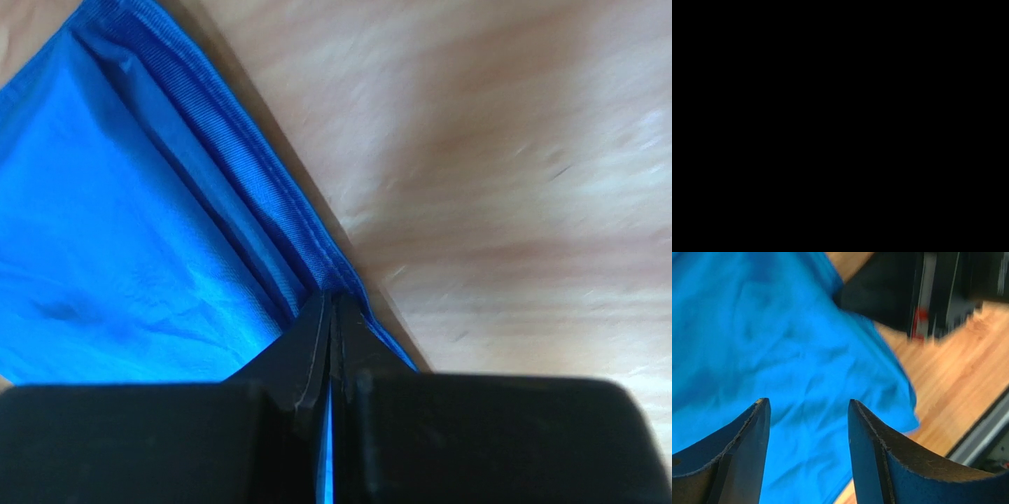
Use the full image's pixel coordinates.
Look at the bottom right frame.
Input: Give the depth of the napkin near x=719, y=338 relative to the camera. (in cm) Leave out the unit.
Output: 20.7
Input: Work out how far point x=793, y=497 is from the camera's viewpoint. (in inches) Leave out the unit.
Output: 10.8
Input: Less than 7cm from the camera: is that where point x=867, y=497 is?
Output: no
